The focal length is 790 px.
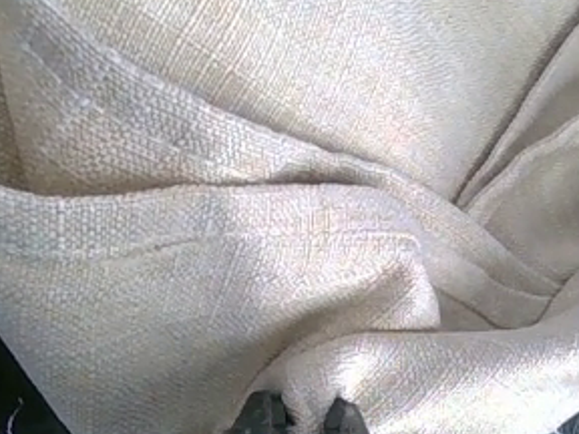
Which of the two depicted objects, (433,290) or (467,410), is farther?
(433,290)

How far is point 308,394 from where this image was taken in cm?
14.1

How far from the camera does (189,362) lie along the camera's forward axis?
140 mm

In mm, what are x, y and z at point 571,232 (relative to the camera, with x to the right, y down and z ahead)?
(78, 4, 213)

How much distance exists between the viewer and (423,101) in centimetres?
17.8

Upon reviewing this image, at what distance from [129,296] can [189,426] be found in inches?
1.12

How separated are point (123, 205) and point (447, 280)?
0.086m

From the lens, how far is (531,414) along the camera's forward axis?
0.168 meters

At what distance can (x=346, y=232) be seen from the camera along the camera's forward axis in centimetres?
15.5

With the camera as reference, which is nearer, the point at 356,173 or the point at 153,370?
the point at 153,370

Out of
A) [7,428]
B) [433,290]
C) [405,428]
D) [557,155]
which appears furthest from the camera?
[557,155]

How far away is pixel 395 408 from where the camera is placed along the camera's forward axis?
0.148m

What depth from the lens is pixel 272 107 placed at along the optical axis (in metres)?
0.153

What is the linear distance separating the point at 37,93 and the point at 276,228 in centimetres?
4.7

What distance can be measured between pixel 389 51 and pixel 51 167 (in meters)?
0.077

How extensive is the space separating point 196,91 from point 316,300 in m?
0.045

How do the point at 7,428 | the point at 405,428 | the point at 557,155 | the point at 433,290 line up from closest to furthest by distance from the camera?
the point at 7,428, the point at 405,428, the point at 433,290, the point at 557,155

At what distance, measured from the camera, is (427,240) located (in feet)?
0.584

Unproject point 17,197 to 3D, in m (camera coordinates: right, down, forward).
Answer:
(-0.040, -0.003, 0.117)

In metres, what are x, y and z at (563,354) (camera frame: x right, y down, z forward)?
(0.060, 0.030, 0.167)

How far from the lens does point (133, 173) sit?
5.24 inches

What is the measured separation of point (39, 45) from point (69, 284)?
3.6 cm
